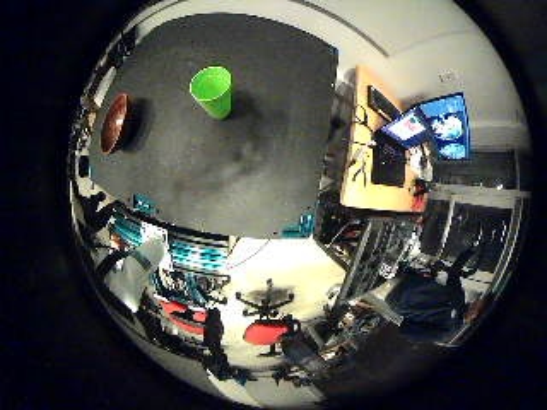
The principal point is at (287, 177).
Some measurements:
Prompt: In this image, which is closer: point (258,274) or point (228,113)? Answer in a sentence.
Response: Between point (258,274) and point (228,113), the lens is nearest to point (228,113).

Prompt: Let me know the depth of point (236,65). Report lengths in centimetres. Answer in a sentence.
Response: From where the picture was taken, point (236,65) is about 31.9 centimeters away.

Prompt: What's the as-the-crow-flies distance from point (216,202) to point (258,274)? Report lengths in centimetres. Answer in a sentence.
Response: The real-world distance between point (216,202) and point (258,274) is approximately 133.7 centimeters.

Prompt: Please give distance of point (236,65) from point (305,260). Report lengths in centimetres. Answer in a sentence.
Response: The real-world distance between point (236,65) and point (305,260) is approximately 177.5 centimeters.

Prompt: For the log: distance between point (228,113) and point (229,234)? Report lengths in centimetres. Tell me briefly.
Response: As the crow flies, point (228,113) to point (229,234) is 33.5 centimeters.

Prompt: How far does the camera sit from point (305,260)? Report lengths in centimetres. Tell me briefly.
Response: The depth of point (305,260) is 136.7 centimeters.

